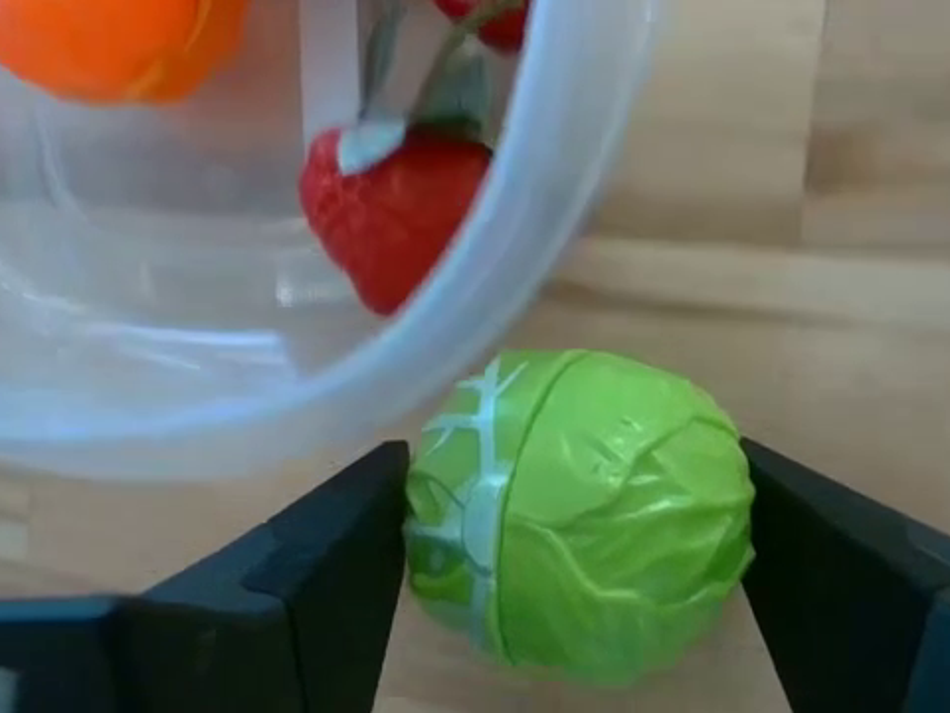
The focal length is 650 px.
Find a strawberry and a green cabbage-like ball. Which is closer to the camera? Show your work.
Strawberry: at (388, 210), depth ≈ 10.8 cm
Green cabbage-like ball: at (576, 531), depth ≈ 7.8 cm
Comparison: 7.8 < 10.8
Closer to the camera: green cabbage-like ball
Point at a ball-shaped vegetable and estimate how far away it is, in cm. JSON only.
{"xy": [97, 50], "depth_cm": 10.9}
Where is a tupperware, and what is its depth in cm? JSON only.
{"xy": [125, 333], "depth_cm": 14.3}
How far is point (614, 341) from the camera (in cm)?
11.8
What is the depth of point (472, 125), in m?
0.113
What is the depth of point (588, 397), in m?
0.085
